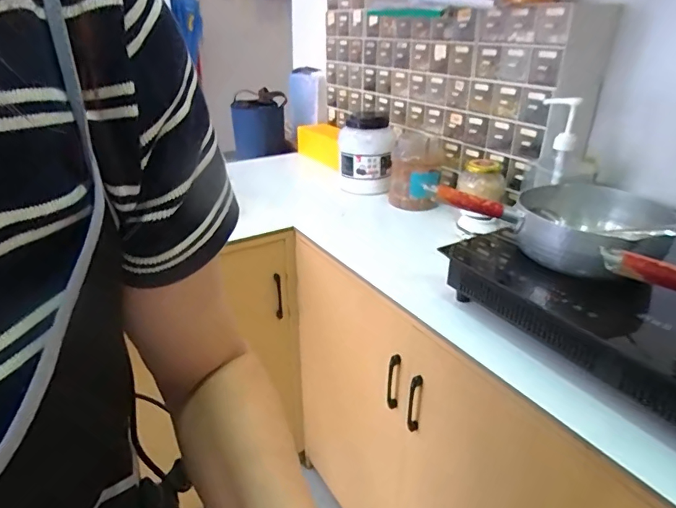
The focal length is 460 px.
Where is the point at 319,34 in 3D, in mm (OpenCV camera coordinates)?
(-83, -970, 2038)

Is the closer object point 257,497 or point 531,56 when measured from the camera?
point 257,497

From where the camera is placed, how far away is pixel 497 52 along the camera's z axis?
1.09 metres

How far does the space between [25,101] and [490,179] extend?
1015 millimetres

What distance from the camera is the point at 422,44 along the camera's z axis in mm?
1276

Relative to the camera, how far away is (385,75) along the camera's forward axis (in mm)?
1444

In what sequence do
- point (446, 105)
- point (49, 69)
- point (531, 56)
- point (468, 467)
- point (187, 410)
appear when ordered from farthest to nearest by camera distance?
point (446, 105)
point (531, 56)
point (468, 467)
point (187, 410)
point (49, 69)

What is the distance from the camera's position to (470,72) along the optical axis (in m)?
1.18

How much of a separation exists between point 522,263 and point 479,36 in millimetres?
660

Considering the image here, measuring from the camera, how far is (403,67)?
1.35m

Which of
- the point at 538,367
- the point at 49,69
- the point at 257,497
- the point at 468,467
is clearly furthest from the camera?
the point at 468,467

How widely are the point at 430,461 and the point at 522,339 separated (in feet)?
1.18

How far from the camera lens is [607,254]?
513mm

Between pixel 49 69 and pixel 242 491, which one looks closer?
pixel 49 69

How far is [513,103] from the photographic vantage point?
1.06 meters

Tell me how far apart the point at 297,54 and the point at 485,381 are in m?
1.88

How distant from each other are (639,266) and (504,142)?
66.8cm

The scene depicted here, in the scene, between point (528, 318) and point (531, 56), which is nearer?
point (528, 318)

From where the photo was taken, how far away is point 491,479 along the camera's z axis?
830mm

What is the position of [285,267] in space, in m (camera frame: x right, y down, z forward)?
(-0.131, 0.033, 1.155)

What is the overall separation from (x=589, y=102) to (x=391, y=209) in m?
0.58

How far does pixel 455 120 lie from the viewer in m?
1.25

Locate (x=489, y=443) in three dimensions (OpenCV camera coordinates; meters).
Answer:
(0.272, 0.341, 0.829)
